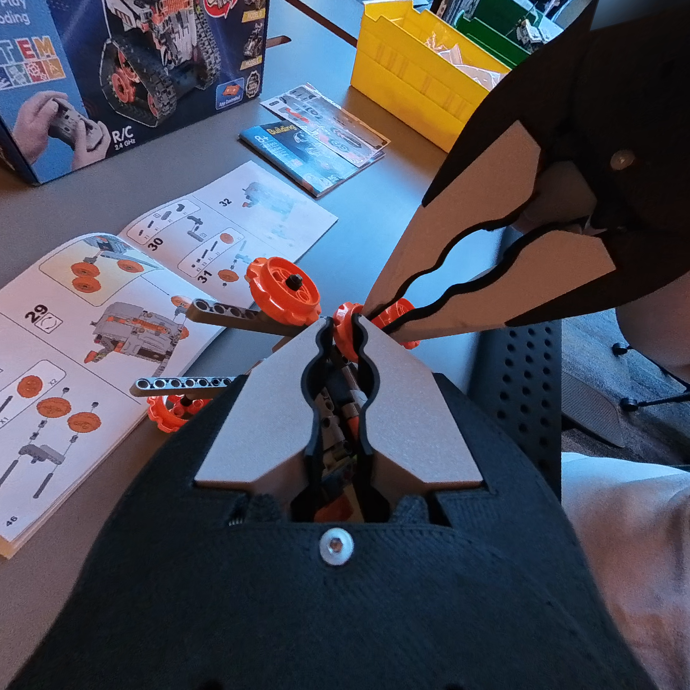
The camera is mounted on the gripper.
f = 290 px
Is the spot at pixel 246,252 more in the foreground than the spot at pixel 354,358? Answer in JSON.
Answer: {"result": false}
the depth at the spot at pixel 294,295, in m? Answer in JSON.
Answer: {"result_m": 0.136}
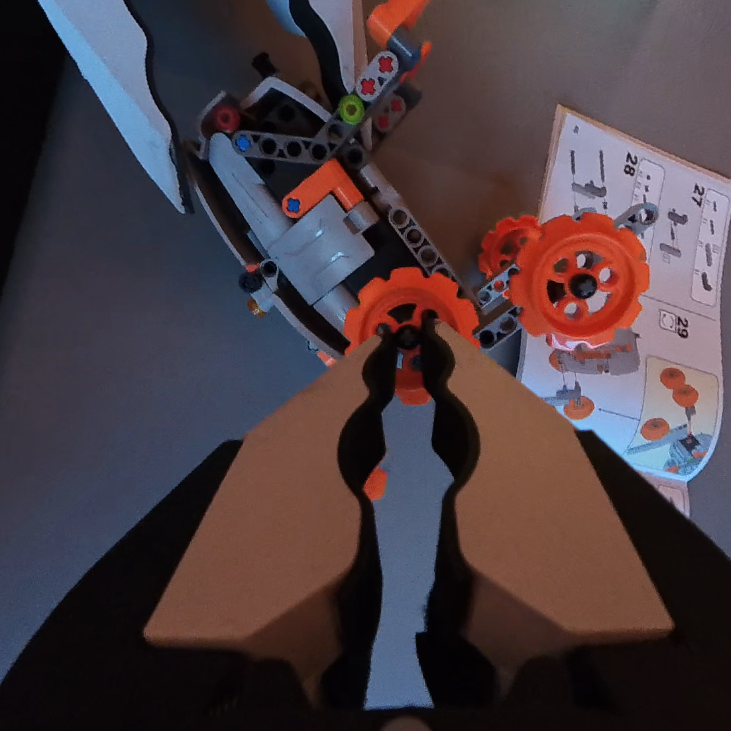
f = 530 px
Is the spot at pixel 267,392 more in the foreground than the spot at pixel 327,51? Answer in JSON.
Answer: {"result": false}
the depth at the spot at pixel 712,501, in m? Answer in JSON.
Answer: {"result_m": 0.293}
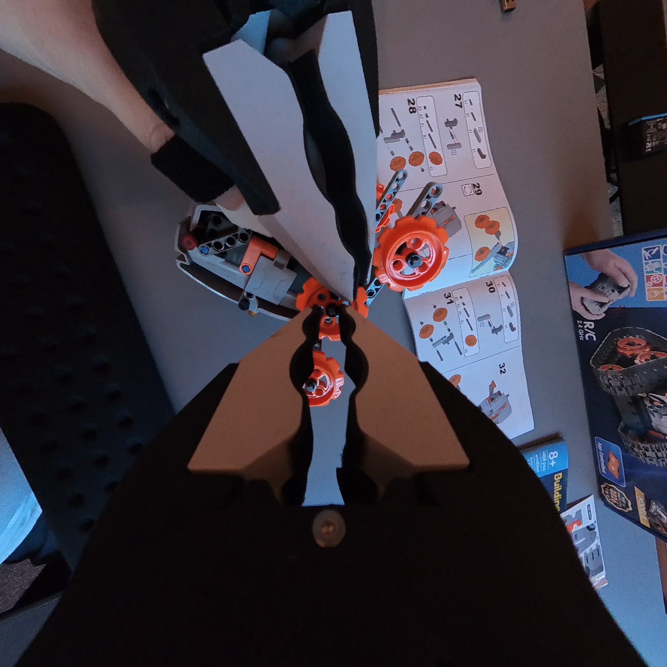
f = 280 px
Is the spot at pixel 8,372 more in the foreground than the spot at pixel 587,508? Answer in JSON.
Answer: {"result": true}
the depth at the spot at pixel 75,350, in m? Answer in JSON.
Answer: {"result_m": 0.194}
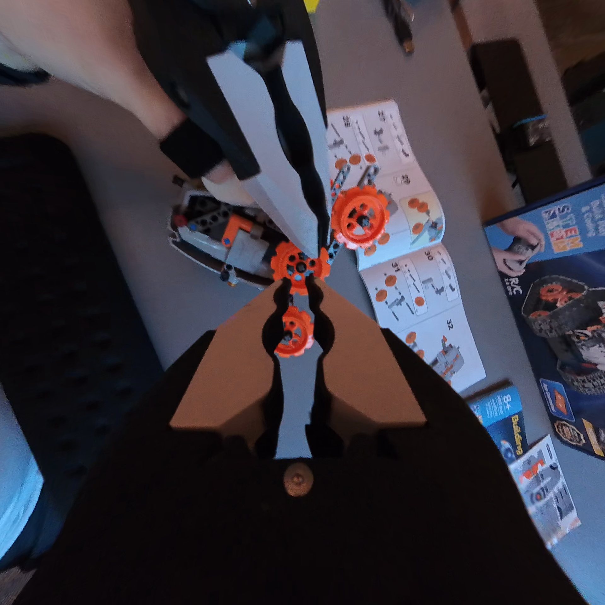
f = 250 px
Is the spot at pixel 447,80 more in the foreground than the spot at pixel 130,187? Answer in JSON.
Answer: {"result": false}
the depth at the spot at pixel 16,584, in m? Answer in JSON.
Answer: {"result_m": 0.565}
